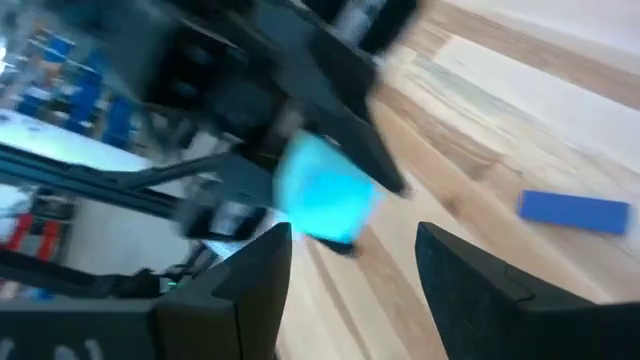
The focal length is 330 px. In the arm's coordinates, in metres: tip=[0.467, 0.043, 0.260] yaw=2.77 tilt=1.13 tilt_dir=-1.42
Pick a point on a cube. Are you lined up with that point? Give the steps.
Cube: at (325, 200)
Spot straight below the gripper: (569, 318)
Gap right in the image ≈ -0.027 m
Gap up in the image ≈ 0.028 m
Image right, in the arm's axes = (cos(yaw), sin(yaw)) = (cos(2.77), sin(2.77)) = (-0.932, 0.363)
Image up, in the arm's axes = (-sin(yaw), cos(yaw)) = (-0.363, -0.932)
Move = gap right · image right + gap up · image up = -0.027 · (-0.932, 0.363) + 0.028 · (-0.363, -0.932) = (0.015, -0.036) m
New position = tip + move = (0.467, 0.043) + (0.015, -0.036) = (0.482, 0.007) m
Length of the move = √(0.015² + (-0.036)²) = 0.039 m
Lined up (within 0.02 m)? 0.039 ≥ 0.02, so no
